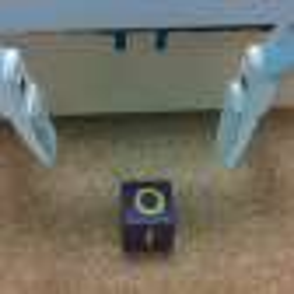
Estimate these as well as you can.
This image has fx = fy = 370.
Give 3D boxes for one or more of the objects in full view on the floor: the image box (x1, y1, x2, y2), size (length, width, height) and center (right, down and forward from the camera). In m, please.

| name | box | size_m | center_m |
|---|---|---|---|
| purple cube | [122, 182, 175, 252] | [0.035, 0.034, 0.034] | [0.000, 0.049, 0.257] |

